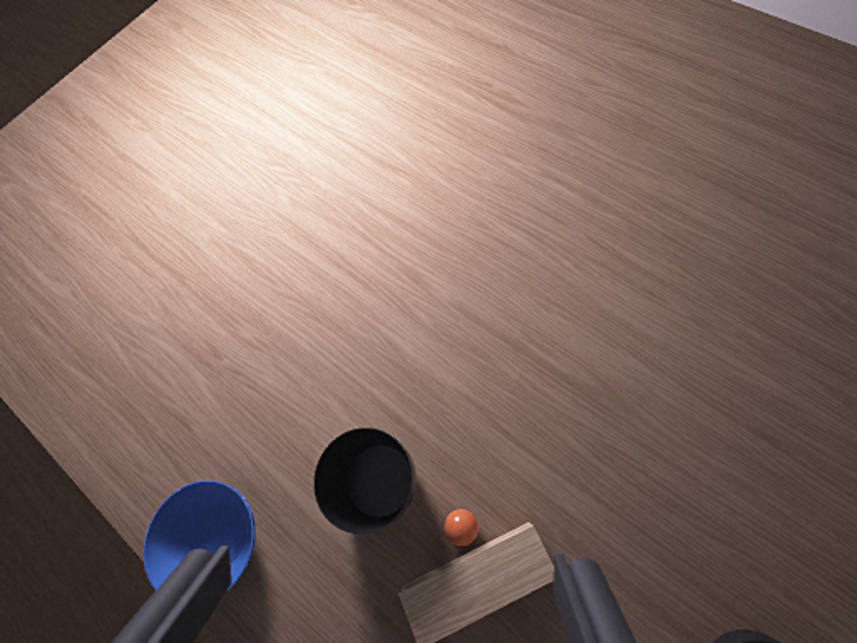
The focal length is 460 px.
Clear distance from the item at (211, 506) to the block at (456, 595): 14.9 cm
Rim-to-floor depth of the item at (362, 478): 7.9 cm
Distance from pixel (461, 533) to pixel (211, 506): 27.3 cm
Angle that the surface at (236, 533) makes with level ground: 2 deg
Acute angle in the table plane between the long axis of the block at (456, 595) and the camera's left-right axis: 25 deg
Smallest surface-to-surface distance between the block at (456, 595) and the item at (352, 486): 5.7 cm
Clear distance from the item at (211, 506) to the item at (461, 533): 18.8 cm
